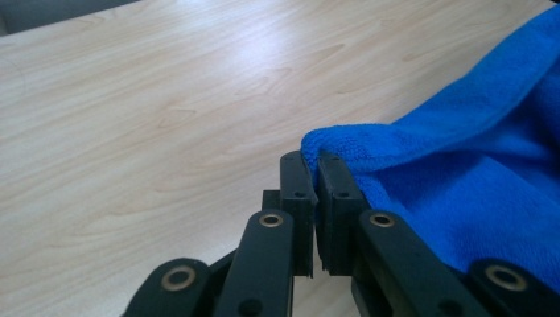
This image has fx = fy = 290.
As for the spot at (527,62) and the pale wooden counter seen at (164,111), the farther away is the pale wooden counter seen at (164,111).
